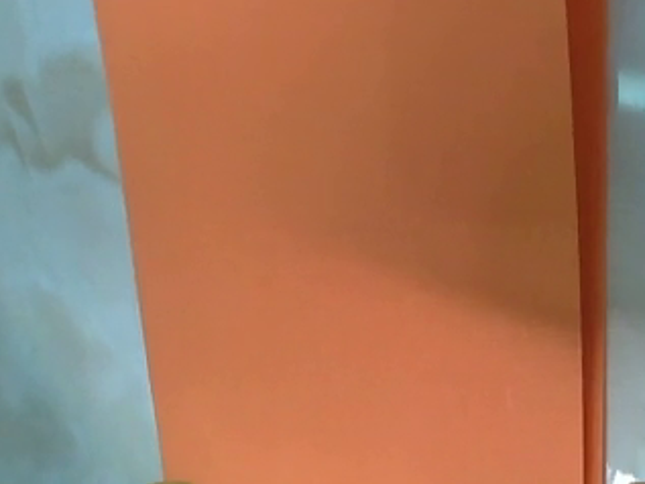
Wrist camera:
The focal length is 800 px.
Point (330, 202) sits 0.133 meters from the camera.
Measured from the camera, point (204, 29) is 0.144 meters away.
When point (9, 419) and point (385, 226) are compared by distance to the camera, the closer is point (385, 226).
